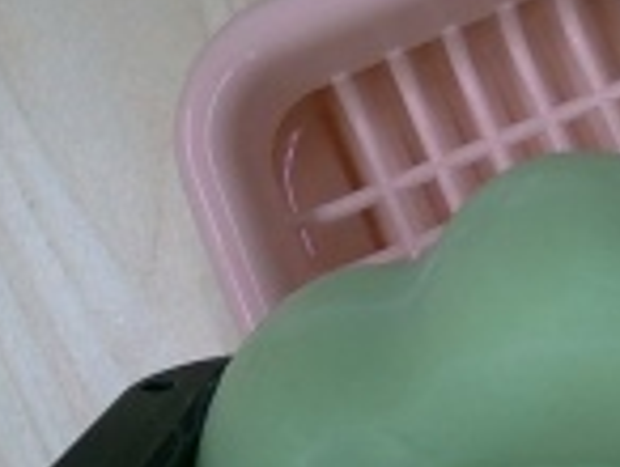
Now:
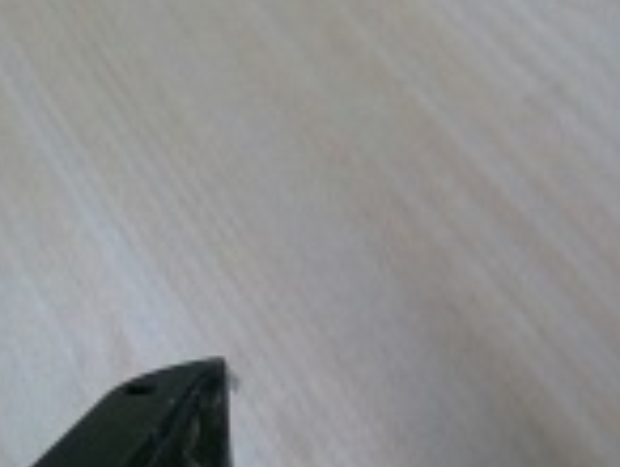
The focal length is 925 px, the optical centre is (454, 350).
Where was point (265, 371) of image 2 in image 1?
out of view
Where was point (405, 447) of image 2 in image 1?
out of view
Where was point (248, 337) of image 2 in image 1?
out of view
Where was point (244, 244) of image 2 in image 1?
out of view
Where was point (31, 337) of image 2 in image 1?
out of view
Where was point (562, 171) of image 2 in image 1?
out of view
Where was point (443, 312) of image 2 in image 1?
out of view
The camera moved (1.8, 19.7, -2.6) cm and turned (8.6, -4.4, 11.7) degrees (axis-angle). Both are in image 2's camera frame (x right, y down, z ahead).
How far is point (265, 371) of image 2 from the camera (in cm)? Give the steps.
Same point in image 1: out of view, so can't triangulate
Depth by eye: about 15.0 cm
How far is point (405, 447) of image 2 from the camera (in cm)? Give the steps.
Same point in image 1: out of view, so can't triangulate
Depth by eye: about 14.5 cm
